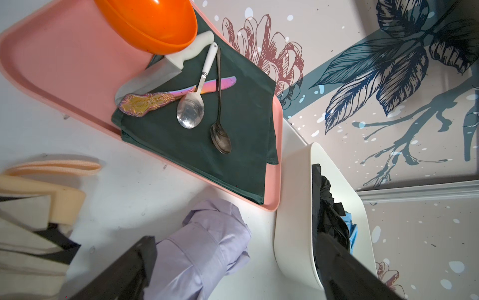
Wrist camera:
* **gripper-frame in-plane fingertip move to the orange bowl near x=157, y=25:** 10.1 cm to the left and 12.0 cm up
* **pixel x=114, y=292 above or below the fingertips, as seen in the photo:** below
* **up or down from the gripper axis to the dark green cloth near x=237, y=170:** down
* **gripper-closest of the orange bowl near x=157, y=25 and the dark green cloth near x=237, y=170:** the dark green cloth
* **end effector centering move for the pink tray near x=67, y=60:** 16.2 cm to the left and 8.4 cm up
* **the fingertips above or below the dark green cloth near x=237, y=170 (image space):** below
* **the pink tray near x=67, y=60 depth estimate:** 16.1 cm
